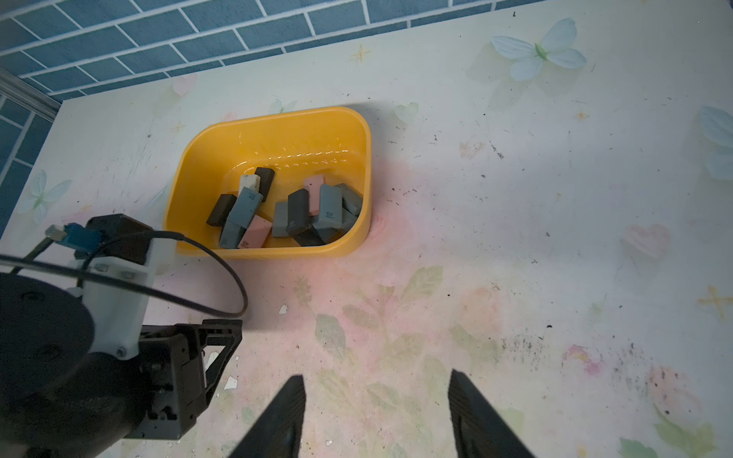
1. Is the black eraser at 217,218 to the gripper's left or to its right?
left
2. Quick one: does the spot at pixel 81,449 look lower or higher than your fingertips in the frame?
lower
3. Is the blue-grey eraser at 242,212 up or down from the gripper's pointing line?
down
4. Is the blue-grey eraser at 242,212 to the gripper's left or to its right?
left
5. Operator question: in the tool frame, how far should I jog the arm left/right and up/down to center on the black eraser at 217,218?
left 20.6 cm, down 4.6 cm
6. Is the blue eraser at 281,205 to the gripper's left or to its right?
left
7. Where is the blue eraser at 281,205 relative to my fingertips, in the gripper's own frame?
left 11.8 cm, down 2.9 cm, forward 25.4 cm
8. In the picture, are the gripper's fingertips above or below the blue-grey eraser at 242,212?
below
